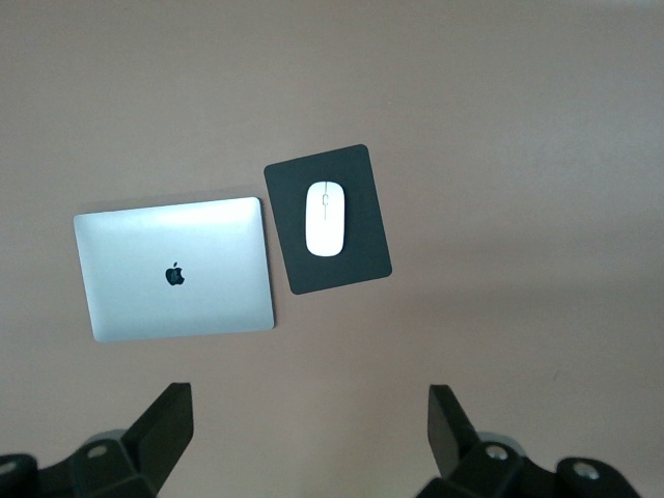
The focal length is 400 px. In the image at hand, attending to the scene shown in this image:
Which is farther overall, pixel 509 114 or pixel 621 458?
pixel 621 458

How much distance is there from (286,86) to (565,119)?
42.1 centimetres

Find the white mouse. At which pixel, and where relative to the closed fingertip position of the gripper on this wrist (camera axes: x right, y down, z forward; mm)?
(325, 218), offset (-5, -115, 444)

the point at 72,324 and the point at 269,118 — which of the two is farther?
the point at 72,324

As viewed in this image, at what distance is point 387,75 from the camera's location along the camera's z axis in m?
0.598

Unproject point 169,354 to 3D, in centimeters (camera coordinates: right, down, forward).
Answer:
(-27.6, 16.8, 66.7)

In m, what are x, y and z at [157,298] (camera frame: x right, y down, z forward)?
(-0.289, 0.073, 0.649)

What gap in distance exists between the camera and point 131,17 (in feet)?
1.977

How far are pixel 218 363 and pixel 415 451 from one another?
0.361 metres

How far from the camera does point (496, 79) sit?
592mm

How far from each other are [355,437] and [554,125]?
1.922 feet

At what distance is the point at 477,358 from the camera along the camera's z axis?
2.121 ft

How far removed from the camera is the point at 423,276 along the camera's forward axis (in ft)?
2.079

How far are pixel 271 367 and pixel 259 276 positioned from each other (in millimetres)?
155

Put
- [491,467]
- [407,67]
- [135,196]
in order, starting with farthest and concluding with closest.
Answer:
[135,196] → [407,67] → [491,467]

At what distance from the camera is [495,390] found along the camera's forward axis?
25.67 inches

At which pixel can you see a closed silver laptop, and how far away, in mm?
(175, 271), 641 mm

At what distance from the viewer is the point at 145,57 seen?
1.998 ft

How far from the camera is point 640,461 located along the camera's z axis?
0.657m
